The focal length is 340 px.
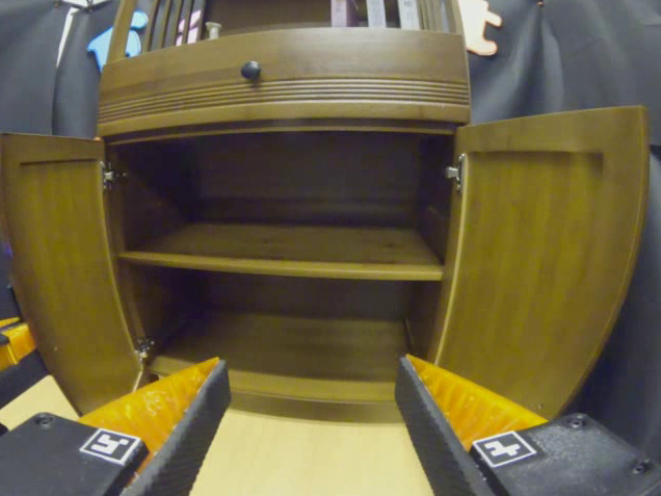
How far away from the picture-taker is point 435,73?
361mm

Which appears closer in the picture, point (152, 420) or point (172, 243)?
point (152, 420)

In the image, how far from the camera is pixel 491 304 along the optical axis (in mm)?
330

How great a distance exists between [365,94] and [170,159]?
50.7 cm

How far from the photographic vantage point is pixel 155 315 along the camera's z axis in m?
0.629

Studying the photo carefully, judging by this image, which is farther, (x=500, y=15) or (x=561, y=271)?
(x=500, y=15)

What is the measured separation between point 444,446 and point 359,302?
0.841 m

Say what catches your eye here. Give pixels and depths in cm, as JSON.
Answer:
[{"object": "shoe cabinet", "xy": [283, 166], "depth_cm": 80.5}]

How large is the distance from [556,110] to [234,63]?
1.063 m

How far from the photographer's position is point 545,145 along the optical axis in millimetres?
217

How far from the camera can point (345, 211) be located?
2.734 ft

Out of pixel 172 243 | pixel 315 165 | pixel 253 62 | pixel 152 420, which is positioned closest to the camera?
pixel 152 420

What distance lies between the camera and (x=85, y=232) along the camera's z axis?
1.310ft

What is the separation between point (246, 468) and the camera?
0.439m

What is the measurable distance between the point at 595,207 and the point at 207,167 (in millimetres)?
828

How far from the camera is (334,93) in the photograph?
15.01 inches

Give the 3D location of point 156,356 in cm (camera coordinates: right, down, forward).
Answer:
(-36.8, 26.8, 60.6)

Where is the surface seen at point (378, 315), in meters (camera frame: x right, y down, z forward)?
(0.139, 0.219, 0.924)
